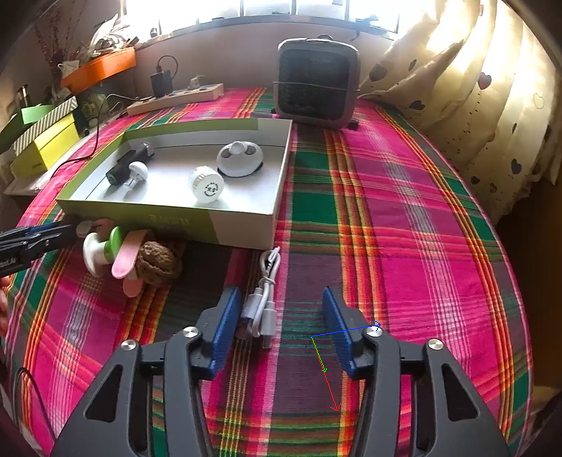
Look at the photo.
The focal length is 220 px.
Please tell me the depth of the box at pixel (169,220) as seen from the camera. roughly 0.132m
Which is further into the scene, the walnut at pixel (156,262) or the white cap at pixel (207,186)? the white cap
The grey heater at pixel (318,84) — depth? roughly 0.228m
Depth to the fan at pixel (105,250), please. roughly 0.116m
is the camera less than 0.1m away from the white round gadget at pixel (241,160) nope
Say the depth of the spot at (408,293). roughly 0.128m
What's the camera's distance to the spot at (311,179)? roughly 0.201m
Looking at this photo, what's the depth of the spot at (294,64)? roughly 0.218m
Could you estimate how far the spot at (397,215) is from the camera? roughly 0.174m
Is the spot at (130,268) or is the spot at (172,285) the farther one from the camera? the spot at (172,285)
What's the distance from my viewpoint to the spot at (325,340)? roughly 0.111m
